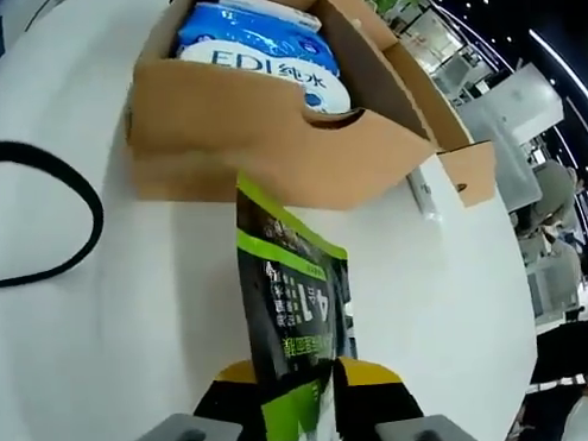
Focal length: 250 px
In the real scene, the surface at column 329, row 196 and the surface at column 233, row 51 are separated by five inches, point to point.
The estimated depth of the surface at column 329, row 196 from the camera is seven inches.
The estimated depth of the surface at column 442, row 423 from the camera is two inches.
